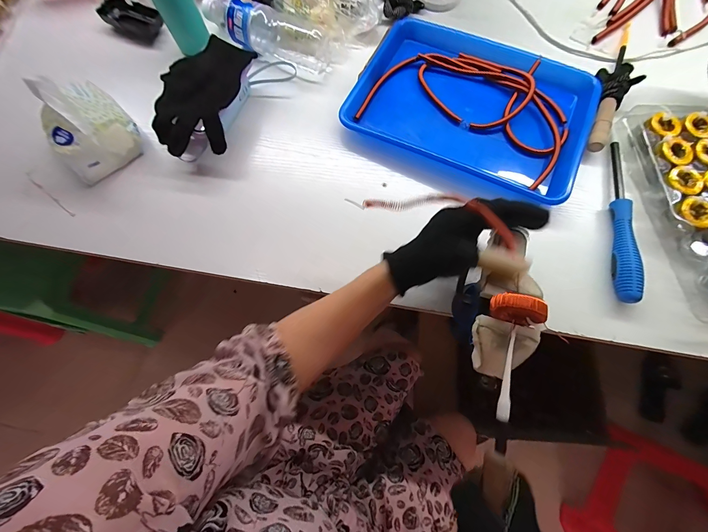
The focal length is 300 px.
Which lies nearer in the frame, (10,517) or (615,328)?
(10,517)

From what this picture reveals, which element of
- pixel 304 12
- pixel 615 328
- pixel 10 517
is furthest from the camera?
pixel 304 12

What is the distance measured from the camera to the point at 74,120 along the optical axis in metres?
0.44

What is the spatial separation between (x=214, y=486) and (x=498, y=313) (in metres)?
0.26

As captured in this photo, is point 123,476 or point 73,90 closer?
point 123,476

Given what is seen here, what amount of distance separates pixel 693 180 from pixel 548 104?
203 mm

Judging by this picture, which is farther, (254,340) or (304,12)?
(304,12)

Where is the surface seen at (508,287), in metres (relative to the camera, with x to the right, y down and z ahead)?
(0.146, 0.020, 0.283)

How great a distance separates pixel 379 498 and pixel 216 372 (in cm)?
39.4

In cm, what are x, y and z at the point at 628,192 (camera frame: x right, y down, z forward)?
(38.7, -10.4, 42.4)

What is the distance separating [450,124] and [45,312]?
1.02m

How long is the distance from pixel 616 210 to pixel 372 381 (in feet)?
1.49

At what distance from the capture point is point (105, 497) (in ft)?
0.46

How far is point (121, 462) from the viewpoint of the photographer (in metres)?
0.15

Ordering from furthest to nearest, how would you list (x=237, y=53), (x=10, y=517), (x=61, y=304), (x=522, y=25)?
(x=61, y=304) > (x=522, y=25) > (x=237, y=53) > (x=10, y=517)

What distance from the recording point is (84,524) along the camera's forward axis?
0.423 ft

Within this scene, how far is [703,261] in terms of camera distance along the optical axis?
1.168 ft

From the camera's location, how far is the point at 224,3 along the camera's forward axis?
1.576 ft

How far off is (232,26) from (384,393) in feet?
2.22

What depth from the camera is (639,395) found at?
1.01 metres

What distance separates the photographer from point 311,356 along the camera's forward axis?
31.2 centimetres

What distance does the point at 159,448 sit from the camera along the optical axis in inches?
6.85

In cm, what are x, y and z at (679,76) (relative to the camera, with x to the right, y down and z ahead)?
(51.9, -30.2, 48.0)
